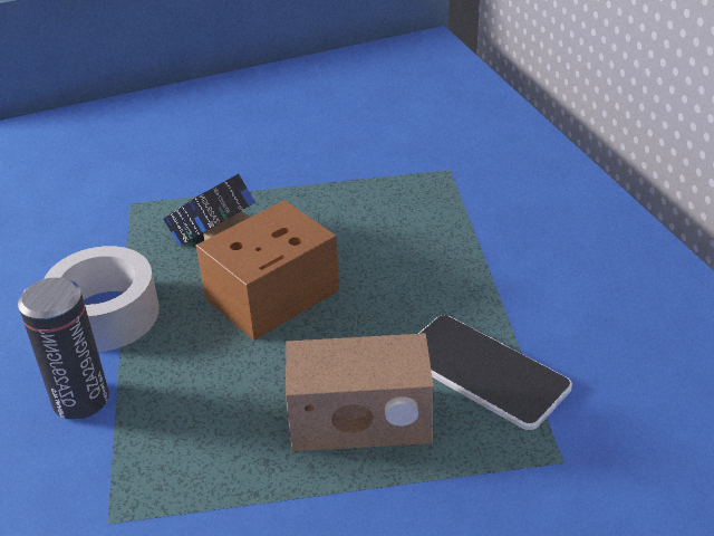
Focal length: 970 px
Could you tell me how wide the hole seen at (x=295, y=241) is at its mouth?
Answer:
1.4 cm
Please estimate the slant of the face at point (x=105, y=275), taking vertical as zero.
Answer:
0 degrees
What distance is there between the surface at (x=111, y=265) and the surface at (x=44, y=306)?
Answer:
20.0 cm
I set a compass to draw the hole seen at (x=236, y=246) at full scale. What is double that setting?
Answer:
1.4 cm
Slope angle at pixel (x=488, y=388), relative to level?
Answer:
0 degrees
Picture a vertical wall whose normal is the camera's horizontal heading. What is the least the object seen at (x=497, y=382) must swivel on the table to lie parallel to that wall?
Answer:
41 degrees
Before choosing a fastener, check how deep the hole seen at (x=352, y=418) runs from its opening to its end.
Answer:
1.5 cm
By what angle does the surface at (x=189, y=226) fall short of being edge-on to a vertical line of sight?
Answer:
0 degrees
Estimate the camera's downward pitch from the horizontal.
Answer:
39 degrees
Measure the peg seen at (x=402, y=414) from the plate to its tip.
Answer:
0.8 cm
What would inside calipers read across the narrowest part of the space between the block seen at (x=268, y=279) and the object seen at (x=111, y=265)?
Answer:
4.8 cm
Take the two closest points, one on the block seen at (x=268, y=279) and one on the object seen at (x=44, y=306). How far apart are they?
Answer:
14.2 cm
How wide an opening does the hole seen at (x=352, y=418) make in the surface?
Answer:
3.6 cm
